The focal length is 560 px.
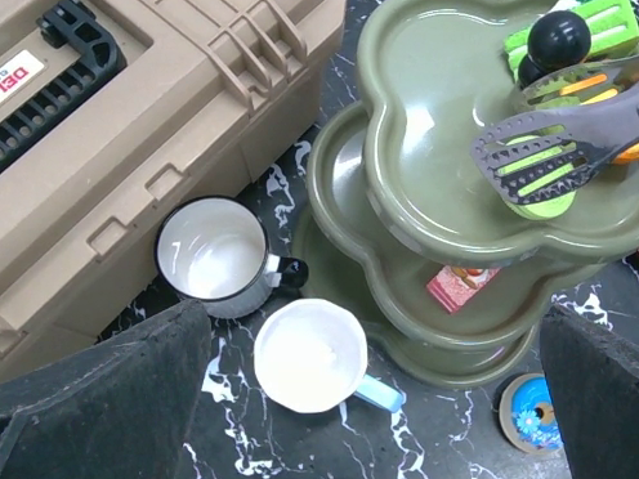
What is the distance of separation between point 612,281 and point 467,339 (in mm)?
250

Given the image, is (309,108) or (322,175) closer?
(322,175)

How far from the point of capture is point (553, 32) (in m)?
0.247

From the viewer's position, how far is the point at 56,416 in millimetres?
84

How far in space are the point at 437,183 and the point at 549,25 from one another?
96mm

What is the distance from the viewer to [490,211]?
0.291 meters

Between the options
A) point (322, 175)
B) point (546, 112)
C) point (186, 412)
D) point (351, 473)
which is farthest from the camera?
point (351, 473)

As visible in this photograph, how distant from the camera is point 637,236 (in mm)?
280

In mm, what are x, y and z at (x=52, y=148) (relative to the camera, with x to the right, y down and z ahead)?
(-155, -53, 345)

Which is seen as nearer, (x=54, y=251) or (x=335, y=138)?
(x=54, y=251)

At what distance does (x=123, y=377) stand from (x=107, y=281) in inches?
14.08

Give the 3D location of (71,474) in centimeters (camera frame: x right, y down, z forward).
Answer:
(-3.7, 3.6, 8.8)

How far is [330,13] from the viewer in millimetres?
408

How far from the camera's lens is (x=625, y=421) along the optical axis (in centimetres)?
9.1

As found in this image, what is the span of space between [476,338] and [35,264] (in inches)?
11.21

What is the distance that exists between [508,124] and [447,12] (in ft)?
0.400

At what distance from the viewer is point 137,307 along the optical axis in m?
0.535

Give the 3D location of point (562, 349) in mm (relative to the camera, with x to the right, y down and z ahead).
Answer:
(57, 26, 125)

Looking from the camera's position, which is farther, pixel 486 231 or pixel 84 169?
pixel 84 169

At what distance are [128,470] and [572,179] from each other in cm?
22.1

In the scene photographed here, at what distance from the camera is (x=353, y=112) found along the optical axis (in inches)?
16.75

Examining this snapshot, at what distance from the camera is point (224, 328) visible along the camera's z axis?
53.0 centimetres

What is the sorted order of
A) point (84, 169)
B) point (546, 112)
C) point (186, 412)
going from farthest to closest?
point (84, 169) → point (546, 112) → point (186, 412)
